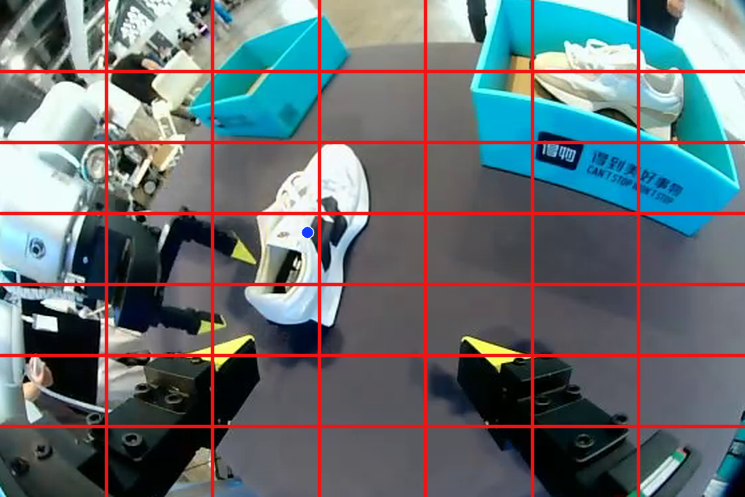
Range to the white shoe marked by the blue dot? 0.341 meters.
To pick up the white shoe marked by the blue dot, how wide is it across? 0.139 meters.
